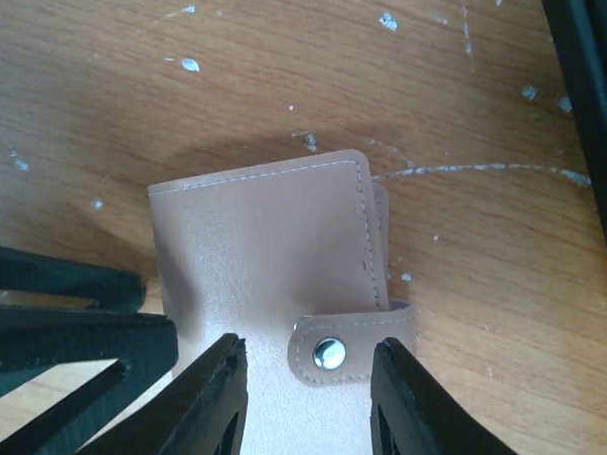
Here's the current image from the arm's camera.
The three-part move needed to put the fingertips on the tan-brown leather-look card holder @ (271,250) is 1.3 centimetres left, 0.9 centimetres up and 3.2 centimetres forward.
